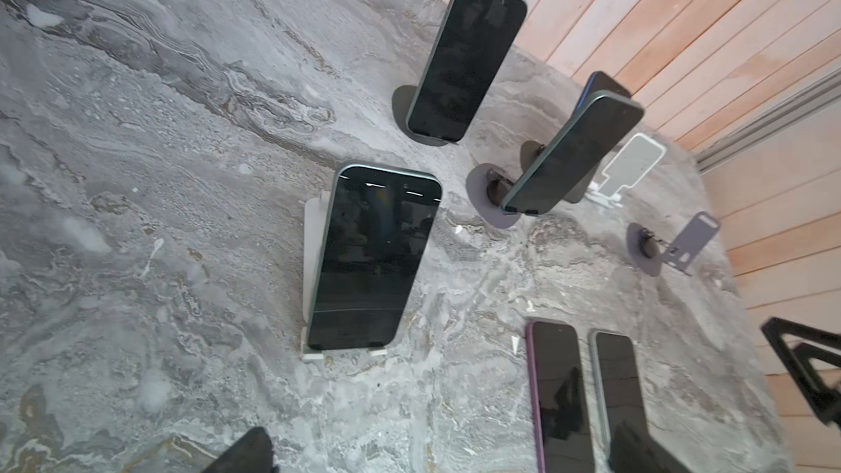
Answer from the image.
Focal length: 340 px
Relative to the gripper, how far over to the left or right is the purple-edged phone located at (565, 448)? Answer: The left-right offset of the purple-edged phone with respect to the end effector is 5.0 inches right.
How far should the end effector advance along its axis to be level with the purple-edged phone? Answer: To be level with the purple-edged phone, the gripper must still advance 6.3 inches.
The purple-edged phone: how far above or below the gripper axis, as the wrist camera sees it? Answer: The TCP, moving up or down in the tool frame to center on the purple-edged phone, needs to go 9.3 inches down.
